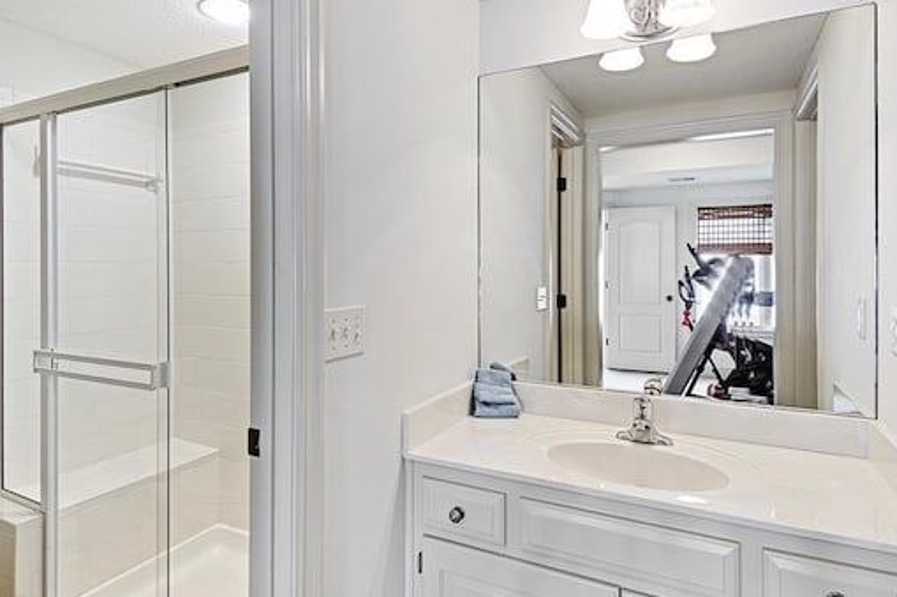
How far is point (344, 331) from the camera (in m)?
1.264
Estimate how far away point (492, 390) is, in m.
1.840
